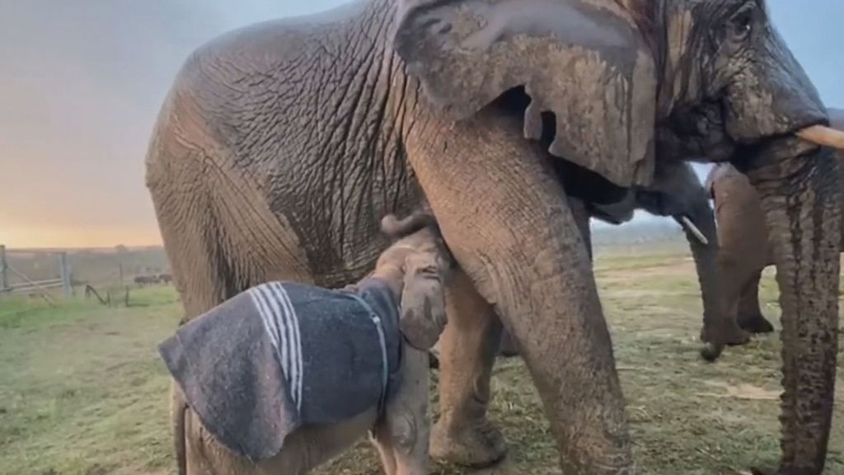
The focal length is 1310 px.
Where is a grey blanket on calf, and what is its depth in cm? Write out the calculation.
Pixel: (285, 360)
Edge pixels: (182, 388), (398, 331)
Span in pixels = √((398 − 182)² + (388 − 331)²) = 223 px
Actual span ≈ 80.0 cm
Distance from the camera = focal length × actual span ÷ span in pixels = 1310 × 80.0 ÷ 223 = 470.0 cm
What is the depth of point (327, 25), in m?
6.338
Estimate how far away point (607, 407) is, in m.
5.367
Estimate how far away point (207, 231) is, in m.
6.367
